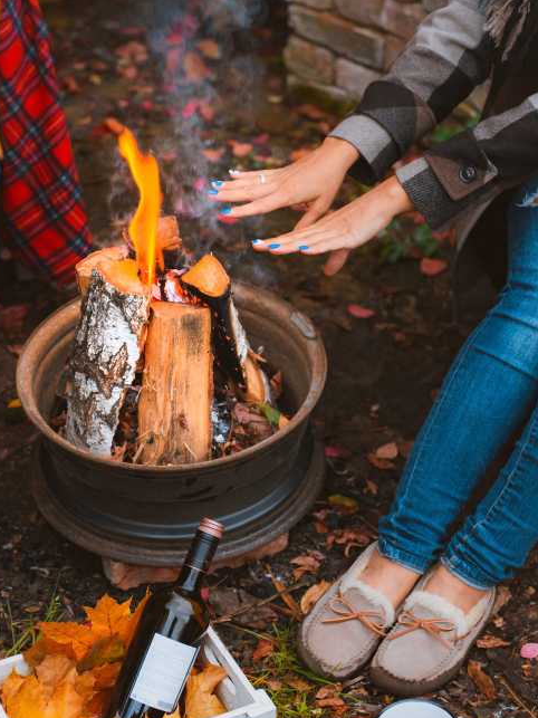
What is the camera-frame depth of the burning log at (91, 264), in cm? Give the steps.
Edges: (78, 290), (127, 248)
Actual size across the view: about 17.3 cm
Size in the image = sqrt((127 - 78)^2 + (290 - 248)^2) = 65 px
Focal length: about 860 px
Distance = focal length * actual size / size in the image = 860 * 17.3 / 65 = 228.9 cm
